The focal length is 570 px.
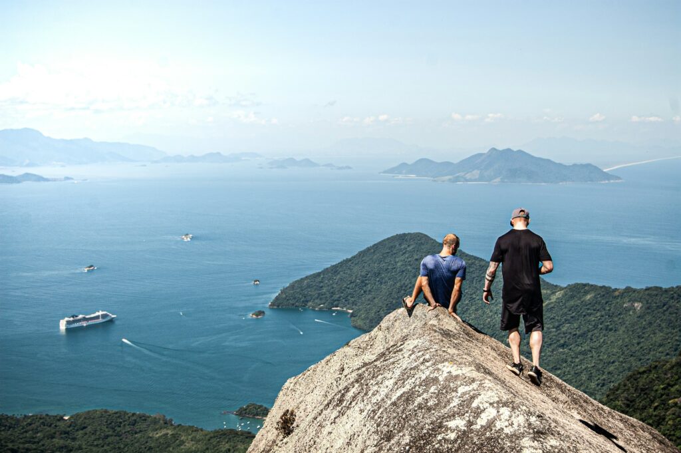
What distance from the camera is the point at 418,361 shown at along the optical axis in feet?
22.7

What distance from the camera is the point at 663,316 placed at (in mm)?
53031

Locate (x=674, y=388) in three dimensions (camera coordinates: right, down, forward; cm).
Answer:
(1542, 746, 2652)

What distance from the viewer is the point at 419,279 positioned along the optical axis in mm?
8625

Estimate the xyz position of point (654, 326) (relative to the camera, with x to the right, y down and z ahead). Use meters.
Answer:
(28.82, 9.17, 52.81)

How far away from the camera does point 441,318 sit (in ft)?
27.2

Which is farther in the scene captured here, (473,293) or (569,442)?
(473,293)

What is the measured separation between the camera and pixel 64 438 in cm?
4366

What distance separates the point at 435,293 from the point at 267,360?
59443 millimetres

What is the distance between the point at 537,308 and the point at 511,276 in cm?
56

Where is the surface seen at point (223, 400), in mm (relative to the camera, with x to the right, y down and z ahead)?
(-11279, 16838, 55531)

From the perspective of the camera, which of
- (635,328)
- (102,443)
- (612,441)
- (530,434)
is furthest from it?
(635,328)

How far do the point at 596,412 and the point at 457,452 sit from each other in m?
3.69

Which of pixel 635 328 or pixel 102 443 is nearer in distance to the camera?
pixel 102 443

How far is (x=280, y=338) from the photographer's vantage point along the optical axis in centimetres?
7206

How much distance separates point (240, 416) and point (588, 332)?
35.1 meters

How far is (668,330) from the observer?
51.0 meters

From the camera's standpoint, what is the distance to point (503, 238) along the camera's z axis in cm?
733

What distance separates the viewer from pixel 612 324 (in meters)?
57.0

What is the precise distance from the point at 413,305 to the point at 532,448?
4083 mm

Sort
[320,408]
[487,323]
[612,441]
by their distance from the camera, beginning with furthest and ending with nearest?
[487,323], [320,408], [612,441]

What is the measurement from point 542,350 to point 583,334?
14.4ft

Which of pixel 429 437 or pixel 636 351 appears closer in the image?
pixel 429 437
